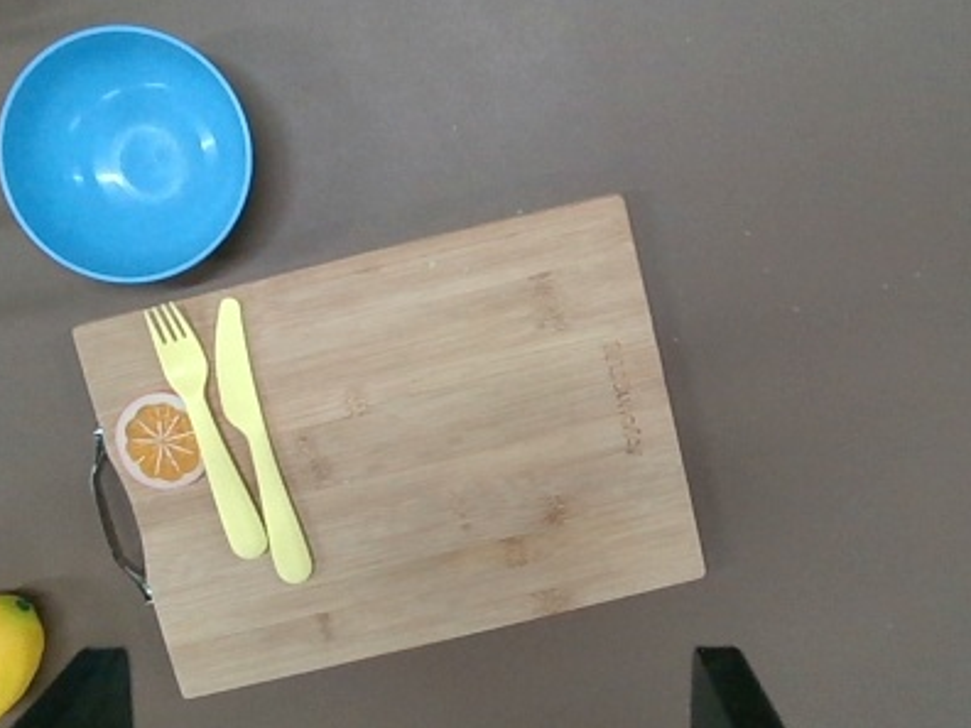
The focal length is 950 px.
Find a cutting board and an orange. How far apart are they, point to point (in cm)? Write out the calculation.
Cutting board: at (462, 390), depth ≈ 55.6 cm
Orange: at (158, 447), depth ≈ 55.3 cm
Difference across the image ≈ 18.0 cm
Depth difference = 55.6 − 55.3 = 0.3 cm
Straight-line distance = √(difference across the image² + depth difference²) = √(18.0² + 0.3²) = 18.0 cm
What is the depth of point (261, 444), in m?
0.554
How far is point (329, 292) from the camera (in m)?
0.548
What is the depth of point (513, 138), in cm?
55.4
